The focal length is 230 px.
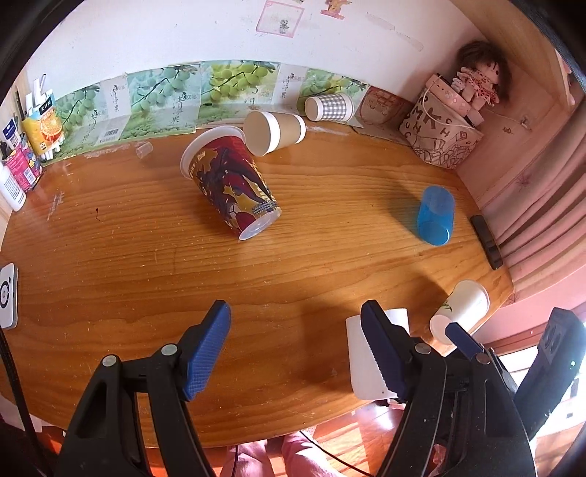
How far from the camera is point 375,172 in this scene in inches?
15.33

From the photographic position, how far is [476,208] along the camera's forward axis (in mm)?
479

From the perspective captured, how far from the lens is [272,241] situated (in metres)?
0.265

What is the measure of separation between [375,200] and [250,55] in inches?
13.97

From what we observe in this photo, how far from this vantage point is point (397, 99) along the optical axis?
1.473ft

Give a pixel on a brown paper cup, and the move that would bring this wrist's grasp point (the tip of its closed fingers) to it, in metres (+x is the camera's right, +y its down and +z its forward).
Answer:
(274, 132), offset (-0.026, -0.192, 0.155)

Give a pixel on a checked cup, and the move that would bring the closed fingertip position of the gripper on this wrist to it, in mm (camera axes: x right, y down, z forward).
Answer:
(329, 106), offset (69, -308, 251)

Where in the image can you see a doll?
[479,79]

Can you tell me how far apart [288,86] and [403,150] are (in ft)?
1.028

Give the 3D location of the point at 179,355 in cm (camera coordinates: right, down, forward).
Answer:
(-4.3, 4.1, 6.9)

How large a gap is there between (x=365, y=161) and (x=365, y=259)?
215 millimetres

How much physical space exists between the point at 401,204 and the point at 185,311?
37.0 centimetres

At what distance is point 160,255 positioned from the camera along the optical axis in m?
0.220

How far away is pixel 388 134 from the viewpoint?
493 mm

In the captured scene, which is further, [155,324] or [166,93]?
[166,93]

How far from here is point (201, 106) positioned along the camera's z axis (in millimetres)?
366

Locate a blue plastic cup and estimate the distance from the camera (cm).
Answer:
(436, 215), 30.3 cm

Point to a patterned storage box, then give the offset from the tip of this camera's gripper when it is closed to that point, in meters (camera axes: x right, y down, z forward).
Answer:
(438,135), offset (0.350, -0.299, 0.283)

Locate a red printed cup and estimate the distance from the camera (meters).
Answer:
(231, 183), 0.211 meters

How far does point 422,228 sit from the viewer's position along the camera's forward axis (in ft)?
1.047

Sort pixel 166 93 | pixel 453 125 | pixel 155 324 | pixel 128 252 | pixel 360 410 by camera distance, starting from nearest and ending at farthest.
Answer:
pixel 155 324 → pixel 128 252 → pixel 166 93 → pixel 453 125 → pixel 360 410

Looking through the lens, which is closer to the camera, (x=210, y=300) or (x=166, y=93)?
(x=210, y=300)

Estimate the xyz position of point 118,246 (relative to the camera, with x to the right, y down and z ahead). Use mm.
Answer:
(-208, 2, 207)
